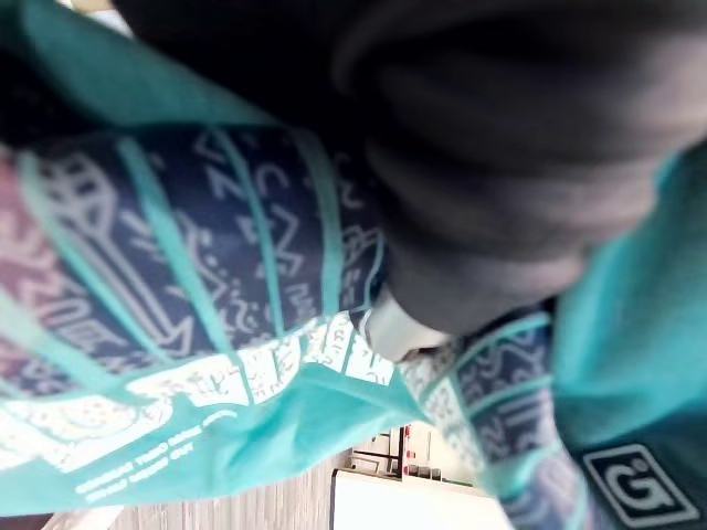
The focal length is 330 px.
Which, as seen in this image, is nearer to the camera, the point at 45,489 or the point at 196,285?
the point at 196,285

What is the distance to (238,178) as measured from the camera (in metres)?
0.06

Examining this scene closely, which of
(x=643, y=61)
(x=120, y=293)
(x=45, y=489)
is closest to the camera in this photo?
(x=643, y=61)

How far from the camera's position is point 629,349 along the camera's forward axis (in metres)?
0.07

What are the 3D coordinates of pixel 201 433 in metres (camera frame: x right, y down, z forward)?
(-0.067, 0.065, 0.139)

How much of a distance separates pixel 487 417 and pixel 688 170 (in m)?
0.08

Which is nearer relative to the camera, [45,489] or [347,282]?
[347,282]

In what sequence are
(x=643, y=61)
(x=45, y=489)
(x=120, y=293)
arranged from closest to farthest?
(x=643, y=61), (x=120, y=293), (x=45, y=489)

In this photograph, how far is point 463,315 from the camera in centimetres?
7.1

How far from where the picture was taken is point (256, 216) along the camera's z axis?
0.213 ft

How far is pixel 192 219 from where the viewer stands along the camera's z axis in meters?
0.06

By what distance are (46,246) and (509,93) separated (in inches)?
2.97

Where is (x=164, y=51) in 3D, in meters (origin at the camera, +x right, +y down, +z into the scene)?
(-0.040, -0.045, 0.067)

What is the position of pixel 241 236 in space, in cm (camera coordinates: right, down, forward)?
(-2.4, -0.8, 6.5)

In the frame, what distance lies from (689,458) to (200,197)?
0.13 m

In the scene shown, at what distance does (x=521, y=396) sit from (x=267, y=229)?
0.192 feet

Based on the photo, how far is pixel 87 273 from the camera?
2.31 inches

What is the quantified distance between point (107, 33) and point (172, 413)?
116 mm

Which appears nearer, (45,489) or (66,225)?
(66,225)

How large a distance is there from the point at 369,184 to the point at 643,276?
0.06 meters

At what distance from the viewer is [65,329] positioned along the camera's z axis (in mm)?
62

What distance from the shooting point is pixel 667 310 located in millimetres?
65

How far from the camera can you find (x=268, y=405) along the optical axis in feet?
0.48
